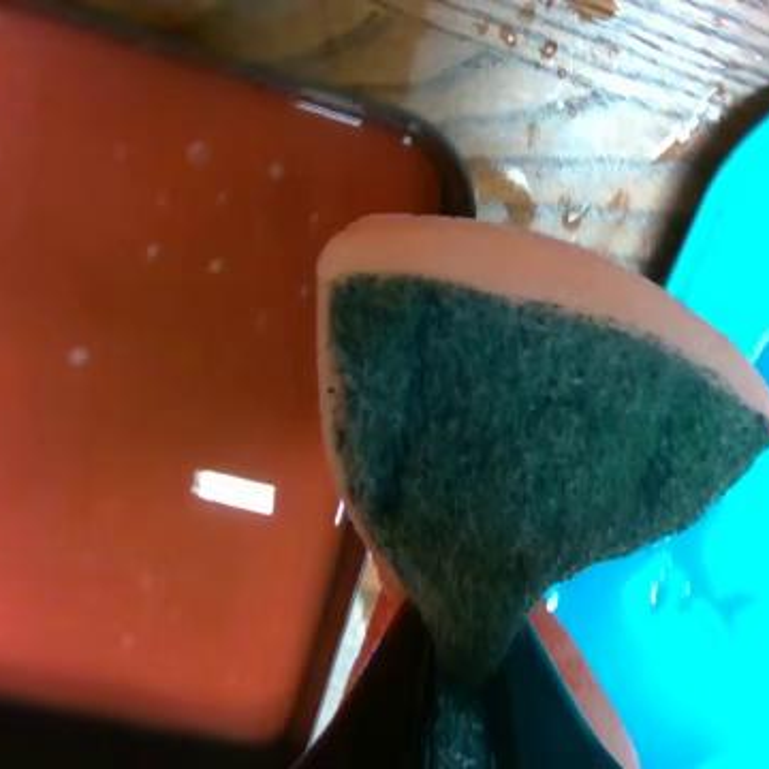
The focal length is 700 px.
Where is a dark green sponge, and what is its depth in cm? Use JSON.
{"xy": [547, 441], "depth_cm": 7.4}
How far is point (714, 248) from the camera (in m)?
0.212
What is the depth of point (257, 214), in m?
0.204
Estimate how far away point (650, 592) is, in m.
0.269
